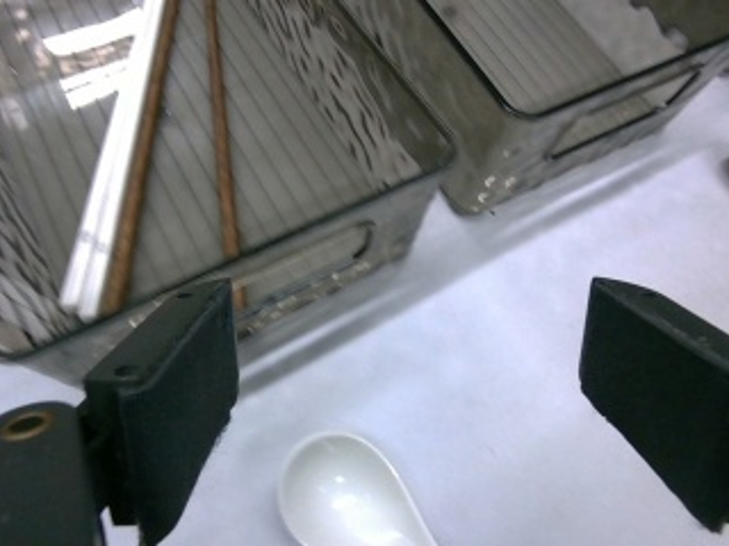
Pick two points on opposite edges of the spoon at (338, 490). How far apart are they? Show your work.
Physical size ≈ 4.9 cm
Endpoints: (281, 490), (406, 490)
Size in the image = 406 - 281 = 125 px
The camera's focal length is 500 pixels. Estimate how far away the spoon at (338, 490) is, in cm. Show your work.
Distance from the camera = focal length * physical size / size in the image = 500 * 4.9 / 125 = 19.6 cm
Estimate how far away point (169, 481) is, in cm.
7.2
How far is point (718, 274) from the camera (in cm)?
25.4
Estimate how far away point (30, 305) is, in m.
0.171
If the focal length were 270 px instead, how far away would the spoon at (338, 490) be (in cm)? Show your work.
Distance from the camera = focal length * physical size / size in the image = 270 * 4.9 / 125 = 10.6 cm
